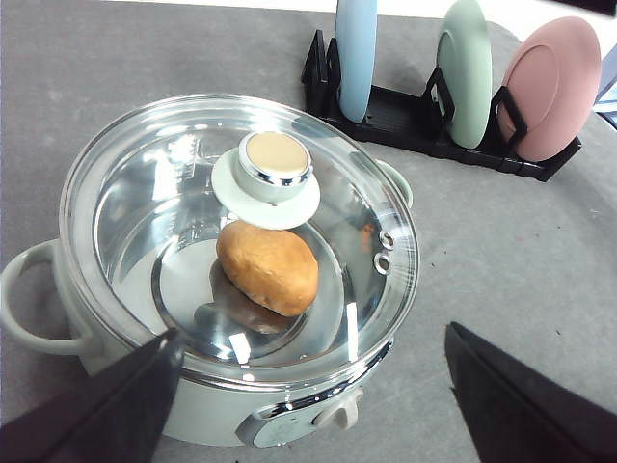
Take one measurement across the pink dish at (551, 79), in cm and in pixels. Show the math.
Real size ≈ 16.6 cm
Opposite edges: (542, 26), (567, 144)
Size in pixels = √((567 − 542)² + (144 − 26)²) = 121 px
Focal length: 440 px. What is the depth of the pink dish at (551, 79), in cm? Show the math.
Depth = focal length × real size ÷ size in pixels = 440 × 16.6 ÷ 121 = 60.4 cm
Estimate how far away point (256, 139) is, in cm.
26.9
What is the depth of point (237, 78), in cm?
63.2
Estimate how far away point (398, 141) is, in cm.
63.8
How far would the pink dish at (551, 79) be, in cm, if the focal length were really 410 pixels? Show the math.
Depth = focal length × real size ÷ size in pixels = 410 × 16.6 ÷ 121 = 56.2 cm
